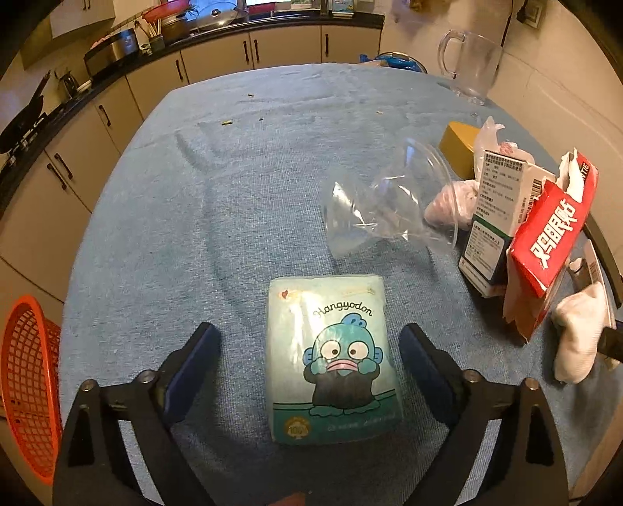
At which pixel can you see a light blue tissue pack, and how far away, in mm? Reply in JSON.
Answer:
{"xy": [335, 358], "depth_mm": 87}

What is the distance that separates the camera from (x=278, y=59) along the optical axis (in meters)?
0.926

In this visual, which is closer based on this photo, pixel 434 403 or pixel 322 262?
pixel 434 403

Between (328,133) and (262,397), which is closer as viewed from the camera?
(262,397)

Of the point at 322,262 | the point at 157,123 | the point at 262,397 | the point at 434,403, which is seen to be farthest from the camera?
the point at 157,123

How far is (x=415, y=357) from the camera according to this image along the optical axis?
0.089 meters

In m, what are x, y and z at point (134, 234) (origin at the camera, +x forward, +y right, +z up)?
(0.146, -0.134, 0.019)

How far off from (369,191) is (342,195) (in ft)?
0.066

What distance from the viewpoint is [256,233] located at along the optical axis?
144 mm

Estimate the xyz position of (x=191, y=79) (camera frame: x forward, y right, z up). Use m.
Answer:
(0.901, -0.641, 0.971)

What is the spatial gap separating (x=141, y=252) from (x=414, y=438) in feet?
0.654

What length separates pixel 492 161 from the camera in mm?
90

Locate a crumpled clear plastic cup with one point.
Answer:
[389, 199]

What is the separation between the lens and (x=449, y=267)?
5.20 inches

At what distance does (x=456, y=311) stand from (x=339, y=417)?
89 millimetres

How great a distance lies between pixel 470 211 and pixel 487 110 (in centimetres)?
39.5

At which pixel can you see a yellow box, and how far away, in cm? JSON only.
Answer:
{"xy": [459, 148], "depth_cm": 16.6}

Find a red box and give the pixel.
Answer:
(553, 226)

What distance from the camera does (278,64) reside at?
952 millimetres

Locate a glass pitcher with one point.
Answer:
[467, 66]

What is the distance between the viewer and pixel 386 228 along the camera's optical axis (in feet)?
0.480

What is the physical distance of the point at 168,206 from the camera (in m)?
0.158

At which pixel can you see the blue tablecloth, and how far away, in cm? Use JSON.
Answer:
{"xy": [194, 218], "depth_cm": 15.1}
